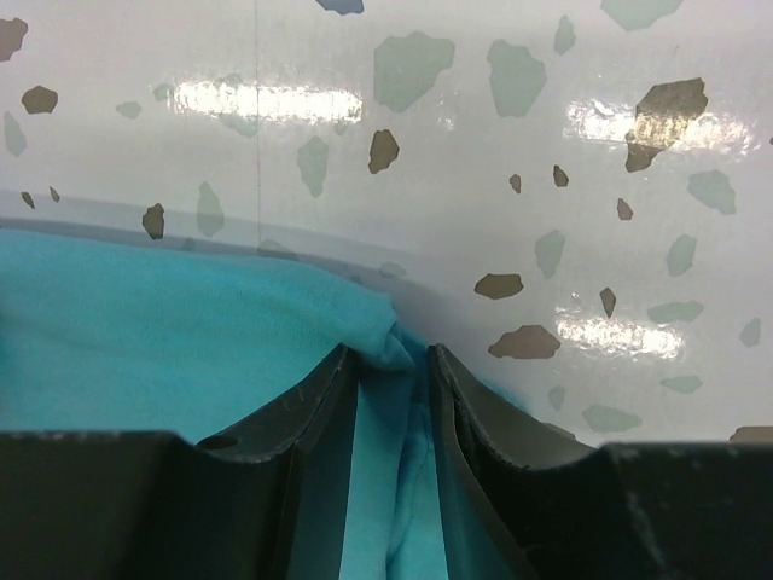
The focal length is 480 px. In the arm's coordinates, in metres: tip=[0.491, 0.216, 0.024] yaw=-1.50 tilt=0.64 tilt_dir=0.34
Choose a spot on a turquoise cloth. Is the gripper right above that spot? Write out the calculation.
Turquoise cloth: at (122, 337)
Where the gripper would land: (391, 354)
Offset right in the picture ≈ -0.092 m
Offset up in the picture ≈ 0.001 m
Picture right, in the arm's axes = (cos(yaw), sin(yaw)) = (cos(-1.50), sin(-1.50)) = (0.071, -0.997)
Picture up, in the arm's axes = (-sin(yaw), cos(yaw)) = (0.997, 0.071)
Move = offset right × picture right + offset up × picture up = -0.092 × (0.071, -0.997) + 0.001 × (0.997, 0.071) = (-0.006, 0.092) m
Target = tip + move = (0.491, 0.216) + (-0.006, 0.092) = (0.485, 0.308) m
Length of the move = √((-0.006)² + 0.092²) = 0.092 m
Lined up (within 0.02 m)? 0.092 ≥ 0.02, so no
